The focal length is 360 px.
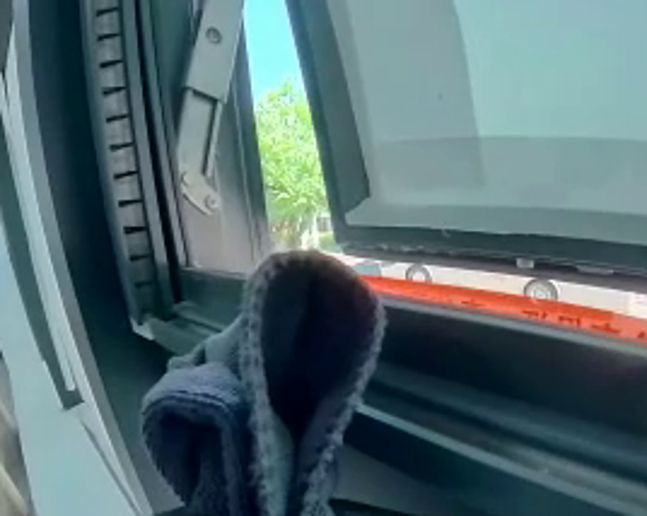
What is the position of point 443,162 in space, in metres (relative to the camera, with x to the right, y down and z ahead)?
(0.086, -0.070, 0.262)

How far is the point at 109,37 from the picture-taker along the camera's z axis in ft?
0.544

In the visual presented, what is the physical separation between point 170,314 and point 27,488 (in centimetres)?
163.8

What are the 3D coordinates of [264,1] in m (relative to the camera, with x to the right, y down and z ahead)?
(-0.042, -0.199, 0.260)

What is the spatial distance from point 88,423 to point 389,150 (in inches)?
72.61

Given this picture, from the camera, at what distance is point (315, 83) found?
0.256 metres

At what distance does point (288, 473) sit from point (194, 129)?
8.26 inches

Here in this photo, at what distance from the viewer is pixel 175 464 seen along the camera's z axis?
0.256ft

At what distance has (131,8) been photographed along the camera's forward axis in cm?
16.8

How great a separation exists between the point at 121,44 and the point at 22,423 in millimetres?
2163

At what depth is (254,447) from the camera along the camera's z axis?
70 millimetres

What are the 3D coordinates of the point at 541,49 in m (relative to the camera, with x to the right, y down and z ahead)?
(0.130, -0.129, 0.197)

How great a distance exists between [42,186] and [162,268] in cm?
8.8

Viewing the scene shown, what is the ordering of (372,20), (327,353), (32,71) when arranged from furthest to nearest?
(372,20) > (32,71) > (327,353)

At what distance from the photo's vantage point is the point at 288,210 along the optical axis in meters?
0.306

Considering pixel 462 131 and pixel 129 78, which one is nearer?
pixel 129 78

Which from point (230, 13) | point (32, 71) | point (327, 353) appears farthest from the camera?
point (230, 13)

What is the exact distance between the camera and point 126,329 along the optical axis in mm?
201

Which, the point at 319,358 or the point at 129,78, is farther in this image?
the point at 129,78

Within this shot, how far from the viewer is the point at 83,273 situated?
18.8 cm

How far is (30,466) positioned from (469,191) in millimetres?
1874

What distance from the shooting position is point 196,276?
0.621ft

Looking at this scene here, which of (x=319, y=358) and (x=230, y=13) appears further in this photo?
(x=230, y=13)
